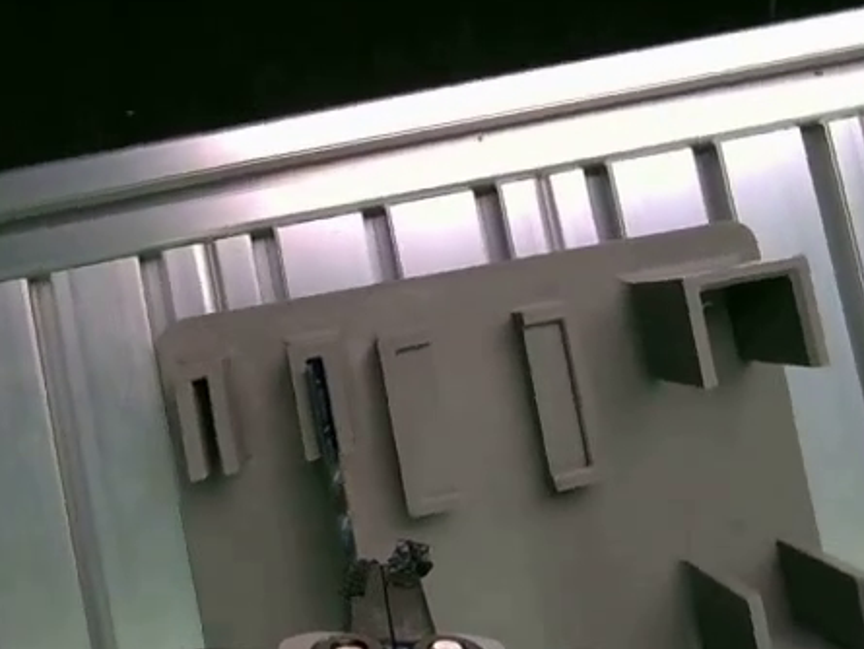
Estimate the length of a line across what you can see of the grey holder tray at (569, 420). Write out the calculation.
Physical size ~ 20.8 cm
Edges: (195, 574), (803, 464)
Apparent size = sqrt((803 - 195)**2 + (574 - 464)**2) = 618 px
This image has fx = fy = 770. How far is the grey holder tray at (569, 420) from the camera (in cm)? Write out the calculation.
Depth = focal length * physical size / apparent size = 770 * 20.8 / 618 = 25.9 cm
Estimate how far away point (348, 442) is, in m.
0.235
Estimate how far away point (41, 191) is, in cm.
26.6
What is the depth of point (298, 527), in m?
0.256
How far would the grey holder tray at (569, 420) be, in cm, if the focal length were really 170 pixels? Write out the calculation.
Depth = focal length * physical size / apparent size = 170 * 20.8 / 618 = 5.7 cm
